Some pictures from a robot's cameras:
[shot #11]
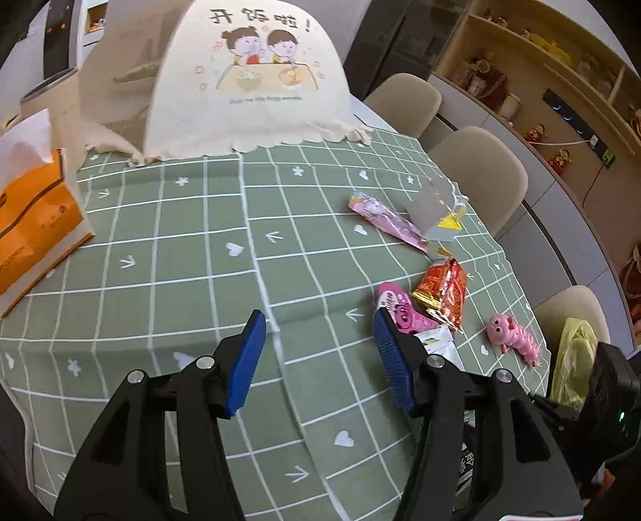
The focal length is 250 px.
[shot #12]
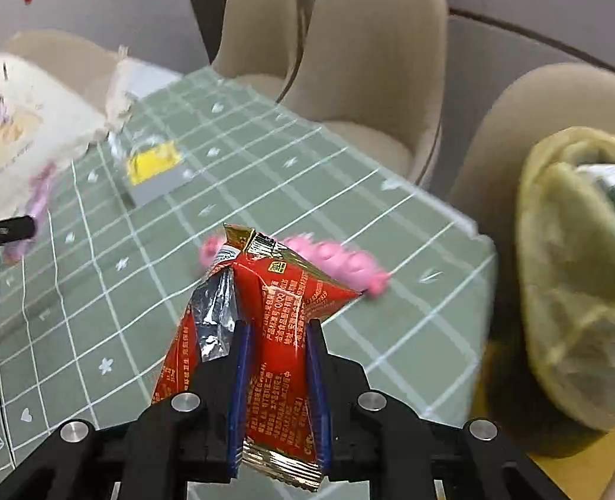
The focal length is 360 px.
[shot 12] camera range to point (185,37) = 180.1 cm
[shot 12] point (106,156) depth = 45.9 cm
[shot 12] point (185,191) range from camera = 37.6 cm
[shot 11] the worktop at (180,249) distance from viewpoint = 18.9 cm
